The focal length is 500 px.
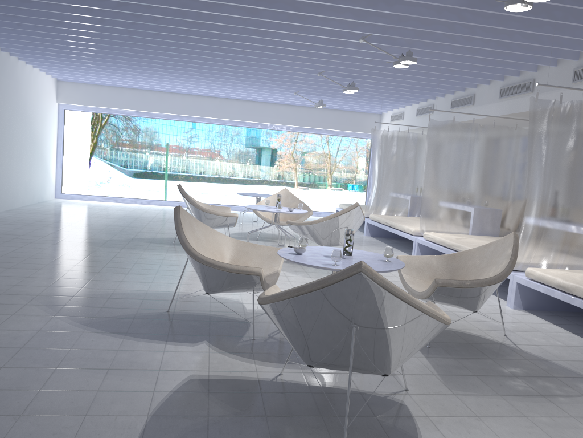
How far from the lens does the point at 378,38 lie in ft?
17.5

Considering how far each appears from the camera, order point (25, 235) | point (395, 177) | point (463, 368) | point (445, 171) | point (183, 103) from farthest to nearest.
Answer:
point (183, 103), point (395, 177), point (445, 171), point (25, 235), point (463, 368)

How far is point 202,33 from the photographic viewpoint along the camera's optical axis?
5722 millimetres

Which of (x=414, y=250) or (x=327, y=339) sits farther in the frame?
(x=414, y=250)

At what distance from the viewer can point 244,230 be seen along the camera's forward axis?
821 cm

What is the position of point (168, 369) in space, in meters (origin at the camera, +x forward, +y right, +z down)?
(2.60, -0.63, 0.78)

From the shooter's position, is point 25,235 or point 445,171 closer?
point 25,235

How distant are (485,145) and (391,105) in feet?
12.2

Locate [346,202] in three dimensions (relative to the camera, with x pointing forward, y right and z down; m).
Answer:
(13.49, 1.47, -0.43)

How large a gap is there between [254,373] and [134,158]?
35.4 ft

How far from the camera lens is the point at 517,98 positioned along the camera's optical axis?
251 inches

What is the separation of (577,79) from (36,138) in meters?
8.79

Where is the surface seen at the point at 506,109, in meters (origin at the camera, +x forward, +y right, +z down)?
(6.60, 2.81, -1.43)

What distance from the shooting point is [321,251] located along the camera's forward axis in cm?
346

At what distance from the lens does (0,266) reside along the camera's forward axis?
14.7ft

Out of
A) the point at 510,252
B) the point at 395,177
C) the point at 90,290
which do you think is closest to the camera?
the point at 510,252

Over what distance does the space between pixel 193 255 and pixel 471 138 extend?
479 centimetres

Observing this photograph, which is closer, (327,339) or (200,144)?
(327,339)

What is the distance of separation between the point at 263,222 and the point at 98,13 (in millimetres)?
5165

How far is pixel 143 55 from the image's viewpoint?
23.9 feet

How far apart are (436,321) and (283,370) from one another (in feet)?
3.08

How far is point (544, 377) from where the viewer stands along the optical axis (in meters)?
2.94

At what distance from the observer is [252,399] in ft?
7.72
